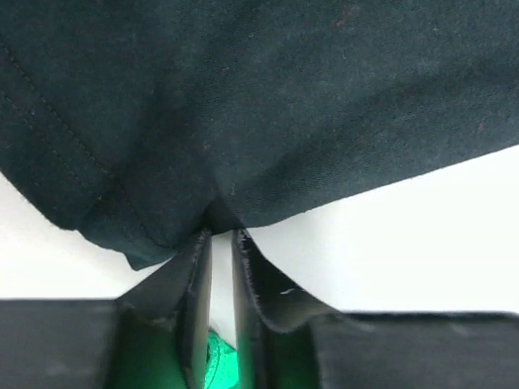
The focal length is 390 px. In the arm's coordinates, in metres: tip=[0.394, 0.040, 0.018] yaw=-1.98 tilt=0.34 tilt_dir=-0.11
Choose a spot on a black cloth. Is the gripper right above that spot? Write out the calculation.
Black cloth: at (158, 94)
Where the gripper would land: (220, 234)
Offset right in the picture ≈ -0.019 m
Offset up in the picture ≈ 0.055 m
Picture right, in the arm's axes = (cos(yaw), sin(yaw)) = (cos(-1.98), sin(-1.98)) = (-0.398, -0.917)
Picture up, in the arm's axes = (-sin(yaw), cos(yaw)) = (0.917, -0.398)
Move = offset right × picture right + offset up × picture up = -0.019 × (-0.398, -0.917) + 0.055 × (0.917, -0.398) = (0.058, -0.004) m
Target = tip + move = (0.394, 0.040) + (0.058, -0.004) = (0.452, 0.036) m
Length of the move = √(0.058² + (-0.004)²) = 0.058 m
Lined up (within 0.02 m)? 0.058 ≥ 0.02, so no
